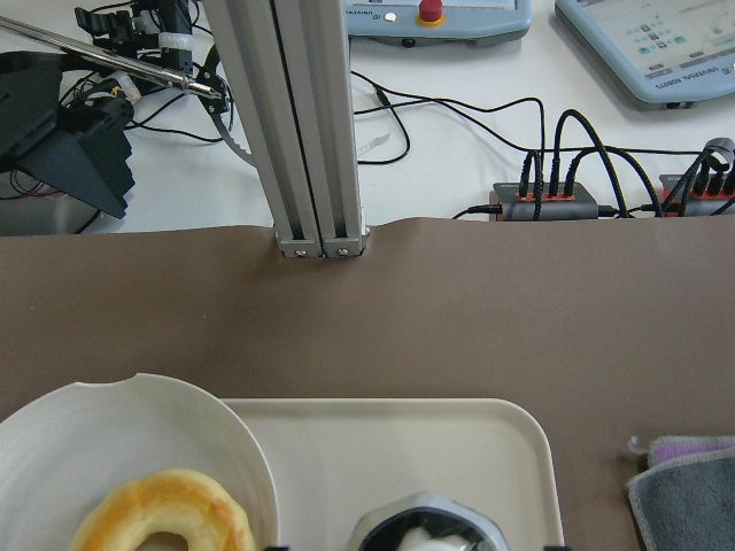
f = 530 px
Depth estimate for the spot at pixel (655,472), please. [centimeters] ~32.4 centimeters.
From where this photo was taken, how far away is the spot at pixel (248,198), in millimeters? ~583 millimeters.
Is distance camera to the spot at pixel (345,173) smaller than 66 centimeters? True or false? True.
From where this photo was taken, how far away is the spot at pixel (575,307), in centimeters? ~39.3 centimeters.
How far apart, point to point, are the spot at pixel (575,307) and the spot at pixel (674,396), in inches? ~3.4 inches.
